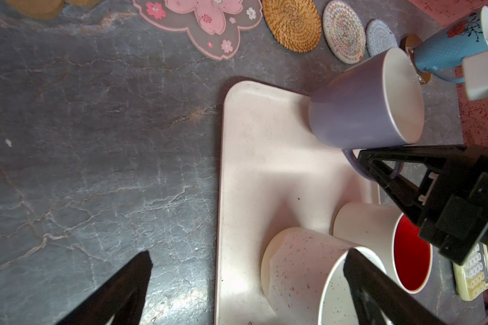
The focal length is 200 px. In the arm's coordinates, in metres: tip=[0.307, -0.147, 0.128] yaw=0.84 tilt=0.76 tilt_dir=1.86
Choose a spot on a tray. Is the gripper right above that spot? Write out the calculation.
Tray: at (289, 180)
Going straight down, the gripper lands at: (193, 220)
Error right in the picture ≈ 0.120 m
Error up in the picture ≈ 0.038 m
Picture right, in the arm's axes = (cos(yaw), sin(yaw)) = (cos(0.84), sin(0.84)) = (0.667, 0.745)
Picture up, in the arm's axes = (-sin(yaw), cos(yaw)) = (-0.745, 0.667)
Move = error right × picture right + error up × picture up = 0.120 × (0.667, 0.745) + 0.038 × (-0.745, 0.667) = (0.052, 0.115) m
Goal = tip + move = (0.307, -0.147) + (0.052, 0.115) = (0.359, -0.032) m
Length of the move = √(0.052² + 0.115²) = 0.126 m
Lined up (within 0.02 m)? 0.126 ≥ 0.02, so no
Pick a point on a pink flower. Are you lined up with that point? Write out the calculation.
Pink flower: at (155, 10)
Going straight down, the gripper lands at: (193, 220)
Error right in the picture ≈ -0.049 m
Error up in the picture ≈ 0.201 m
Picture right, in the arm's axes = (cos(yaw), sin(yaw)) = (cos(0.84), sin(0.84)) = (0.667, 0.745)
Picture up, in the arm's axes = (-sin(yaw), cos(yaw)) = (-0.745, 0.667)
Move = error right × picture right + error up × picture up = -0.049 × (0.667, 0.745) + 0.201 × (-0.745, 0.667) = (-0.182, 0.098) m
Goal = tip + move = (0.307, -0.147) + (-0.182, 0.098) = (0.125, -0.049) m
Length of the move = √((-0.182)² + 0.098²) = 0.207 m
Lined up (within 0.02 m)? 0.207 ≥ 0.02, so no
